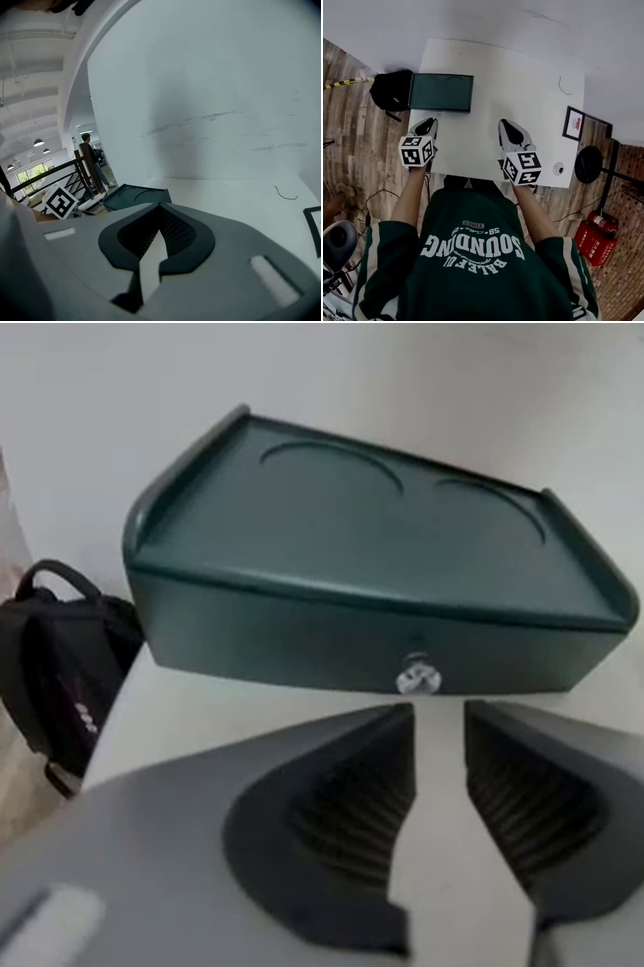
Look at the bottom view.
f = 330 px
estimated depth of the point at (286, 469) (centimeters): 16.4
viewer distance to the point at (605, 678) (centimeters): 20.7
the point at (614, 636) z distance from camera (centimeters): 13.6
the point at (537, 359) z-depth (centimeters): 23.0
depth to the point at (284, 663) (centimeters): 15.8
